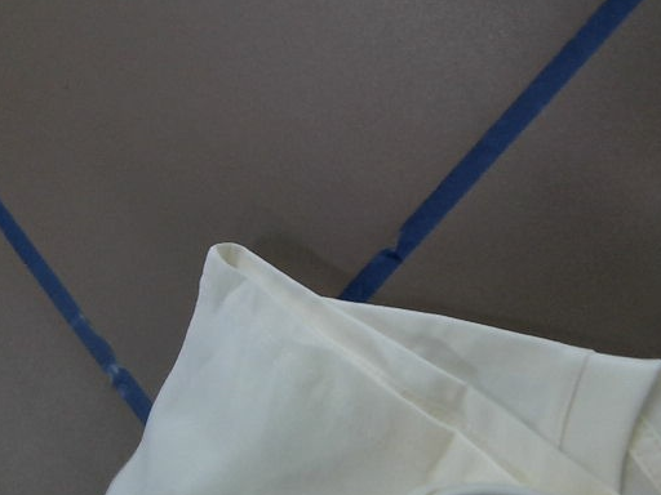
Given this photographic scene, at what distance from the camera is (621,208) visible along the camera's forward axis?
0.657ft

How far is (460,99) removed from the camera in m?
0.227

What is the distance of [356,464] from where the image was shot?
227 millimetres

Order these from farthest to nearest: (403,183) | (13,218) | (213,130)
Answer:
(13,218) > (213,130) > (403,183)

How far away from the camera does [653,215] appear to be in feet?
0.643

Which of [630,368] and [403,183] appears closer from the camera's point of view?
[630,368]

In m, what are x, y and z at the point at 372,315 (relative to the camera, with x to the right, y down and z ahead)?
(0.016, 0.026, 0.228)

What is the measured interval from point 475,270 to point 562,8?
0.336 feet

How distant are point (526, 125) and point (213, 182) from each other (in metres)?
0.137

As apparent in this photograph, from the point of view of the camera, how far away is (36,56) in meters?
0.323

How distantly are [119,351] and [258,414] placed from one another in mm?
83

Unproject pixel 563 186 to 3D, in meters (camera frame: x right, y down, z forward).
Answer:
(0.083, -0.022, 0.209)

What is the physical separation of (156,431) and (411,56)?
0.191m

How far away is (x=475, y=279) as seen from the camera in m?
0.218

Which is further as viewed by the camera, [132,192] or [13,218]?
[13,218]

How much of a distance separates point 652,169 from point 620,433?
0.090m

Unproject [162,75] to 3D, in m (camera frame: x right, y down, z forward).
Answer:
(-0.080, -0.082, 0.288)

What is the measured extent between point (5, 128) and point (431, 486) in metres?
0.280

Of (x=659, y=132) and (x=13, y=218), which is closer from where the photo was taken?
(x=659, y=132)

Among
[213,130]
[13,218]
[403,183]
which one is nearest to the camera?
[403,183]

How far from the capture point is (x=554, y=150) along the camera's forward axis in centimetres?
21.1

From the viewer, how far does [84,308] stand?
293 millimetres

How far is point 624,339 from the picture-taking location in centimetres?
19.7
